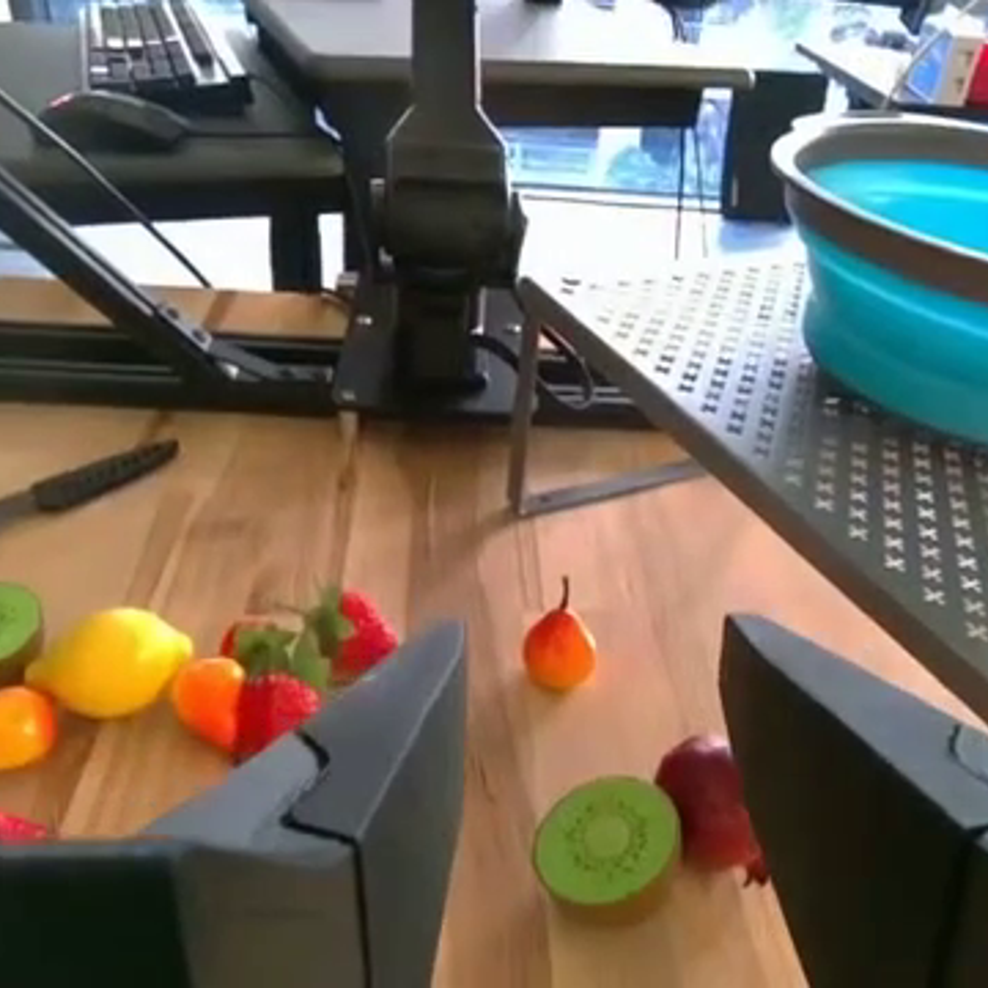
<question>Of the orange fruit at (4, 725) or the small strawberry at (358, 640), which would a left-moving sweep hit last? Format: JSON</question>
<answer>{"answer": "the orange fruit"}</answer>
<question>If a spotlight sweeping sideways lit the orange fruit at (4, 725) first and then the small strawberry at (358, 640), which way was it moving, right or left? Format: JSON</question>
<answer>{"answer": "right"}</answer>
